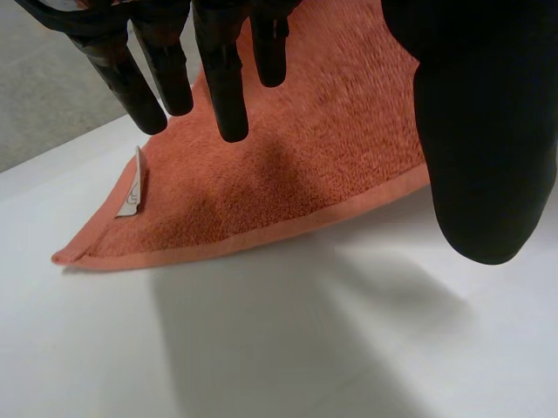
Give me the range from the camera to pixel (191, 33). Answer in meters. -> The camera is 0.525m from pixel (191, 33).
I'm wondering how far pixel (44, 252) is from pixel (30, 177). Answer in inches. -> Close to 9.5in.
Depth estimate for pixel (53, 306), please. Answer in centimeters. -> Looks like 18.7cm.
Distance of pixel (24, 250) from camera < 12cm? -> No.
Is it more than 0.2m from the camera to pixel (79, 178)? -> Yes.
